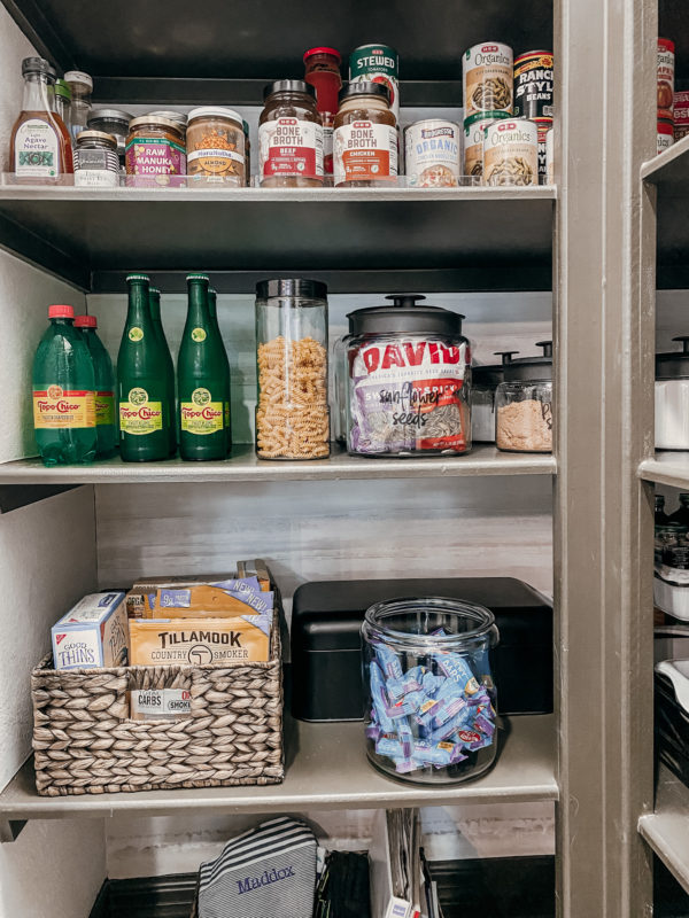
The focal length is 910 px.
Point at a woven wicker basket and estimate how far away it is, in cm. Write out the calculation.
Pixel: (157, 747)
Edges: (33, 736), (281, 720)
Apparent size = √((281 − 33)² + (736 − 720)²) = 249 px
True size ≈ 30.6 cm
Distance from the camera = focal length × true size / apparent size = 910 × 30.6 / 249 = 111.8 cm
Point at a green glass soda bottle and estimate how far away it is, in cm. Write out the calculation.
Pixel: (142, 382)
Edges: (136, 274), (145, 460)
Apparent size = √((145 − 136)² + (460 − 274)²) = 186 px
True size ≈ 24.2 cm
Distance from the camera = focal length × true size / apparent size = 910 × 24.2 / 186 = 118.4 cm
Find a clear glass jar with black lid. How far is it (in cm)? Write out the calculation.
Pixel: (291, 370)
Edges: (291, 278), (293, 457)
Apparent size = √((293 − 291)² + (457 − 278)²) = 179 px
True size ≈ 22.8 cm
Distance from the camera = focal length × true size / apparent size = 910 × 22.8 / 179 = 115.9 cm
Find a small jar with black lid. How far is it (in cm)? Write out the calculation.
Pixel: (408, 381)
Edges: (403, 297), (412, 454)
Apparent size = √((412 − 403)² + (454 − 297)²) = 157 px
True size ≈ 19.8 cm
Distance from the camera = focal length × true size / apparent size = 910 × 19.8 / 157 = 114.8 cm
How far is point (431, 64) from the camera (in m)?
1.377
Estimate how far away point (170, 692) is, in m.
1.116
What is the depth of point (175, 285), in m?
1.406
